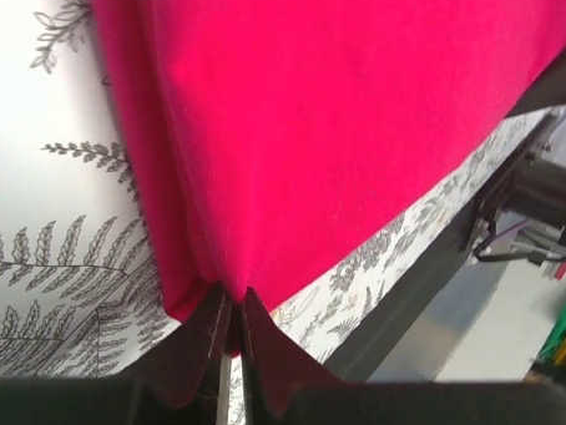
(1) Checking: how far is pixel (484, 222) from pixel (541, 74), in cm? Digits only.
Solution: 27.2
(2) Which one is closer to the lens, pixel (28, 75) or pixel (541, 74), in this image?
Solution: pixel (28, 75)
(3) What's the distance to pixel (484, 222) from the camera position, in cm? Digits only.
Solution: 49.9
